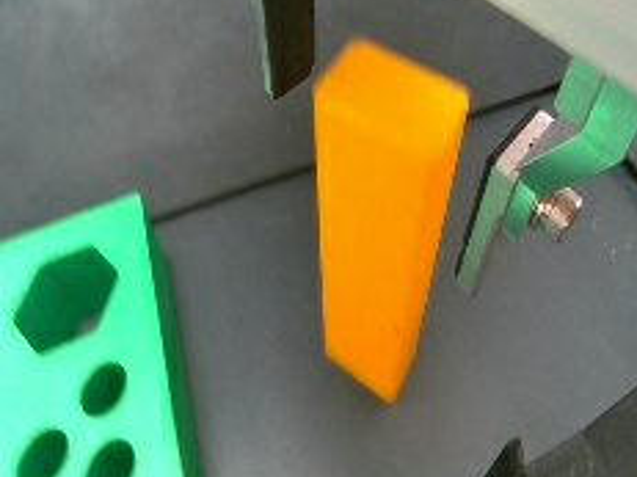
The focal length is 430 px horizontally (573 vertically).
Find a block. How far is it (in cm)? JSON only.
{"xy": [387, 125], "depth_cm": 14.5}
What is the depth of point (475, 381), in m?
0.264
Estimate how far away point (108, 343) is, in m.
0.219
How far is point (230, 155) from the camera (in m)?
0.324
